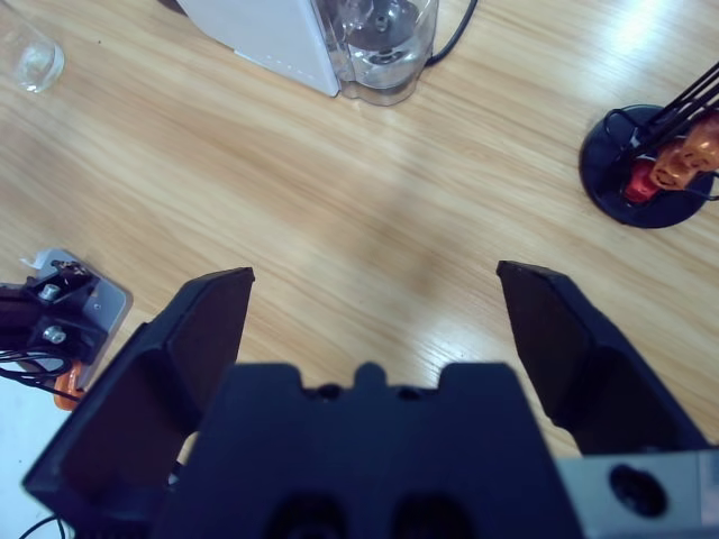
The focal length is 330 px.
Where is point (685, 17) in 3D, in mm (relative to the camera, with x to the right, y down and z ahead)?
(301, -254, 293)

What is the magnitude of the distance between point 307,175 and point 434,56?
16.4 centimetres

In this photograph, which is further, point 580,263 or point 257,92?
point 257,92

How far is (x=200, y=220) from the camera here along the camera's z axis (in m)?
0.337

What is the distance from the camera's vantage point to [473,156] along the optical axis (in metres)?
0.309

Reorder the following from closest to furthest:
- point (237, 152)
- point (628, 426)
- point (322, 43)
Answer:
point (628, 426), point (322, 43), point (237, 152)

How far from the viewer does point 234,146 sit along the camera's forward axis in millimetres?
339

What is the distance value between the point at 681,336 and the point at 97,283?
1.776 ft

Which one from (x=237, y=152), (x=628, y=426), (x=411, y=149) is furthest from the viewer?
(x=237, y=152)

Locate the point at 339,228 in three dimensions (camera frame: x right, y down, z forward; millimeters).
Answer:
(-27, -54, 319)

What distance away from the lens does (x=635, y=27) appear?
0.298 metres

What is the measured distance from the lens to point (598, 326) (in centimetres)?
7.5

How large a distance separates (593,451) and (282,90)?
379 millimetres

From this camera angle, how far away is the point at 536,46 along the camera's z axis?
1.014 ft

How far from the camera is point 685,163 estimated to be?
210mm

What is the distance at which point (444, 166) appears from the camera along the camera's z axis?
0.311 metres

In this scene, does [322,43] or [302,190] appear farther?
[302,190]

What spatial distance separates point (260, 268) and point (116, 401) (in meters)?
0.273

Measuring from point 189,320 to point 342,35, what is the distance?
0.261 meters

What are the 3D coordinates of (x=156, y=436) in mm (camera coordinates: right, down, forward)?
(-46, 33, 72)

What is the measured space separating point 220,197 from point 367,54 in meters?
0.190

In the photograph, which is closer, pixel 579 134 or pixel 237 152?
pixel 579 134

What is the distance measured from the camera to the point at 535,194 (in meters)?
0.299
